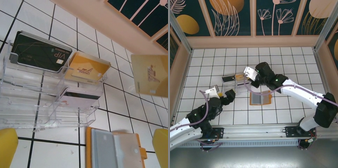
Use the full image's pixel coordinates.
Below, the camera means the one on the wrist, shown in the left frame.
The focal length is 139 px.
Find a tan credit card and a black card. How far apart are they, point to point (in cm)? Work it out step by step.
Tan credit card: at (153, 74), depth ≈ 19.0 cm
Black card: at (38, 52), depth ≈ 21.7 cm
Offset across the image ≈ 17.0 cm
Depth offset = 21.7 - 19.0 = 2.7 cm
Distance = sqrt(offset across the image^2 + depth offset^2) = sqrt(17.0^2 + 2.7^2) = 17.2 cm
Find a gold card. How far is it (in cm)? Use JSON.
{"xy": [87, 68], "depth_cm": 27.4}
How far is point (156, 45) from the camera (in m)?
0.747
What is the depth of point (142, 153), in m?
0.334
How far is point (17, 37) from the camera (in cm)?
19.0
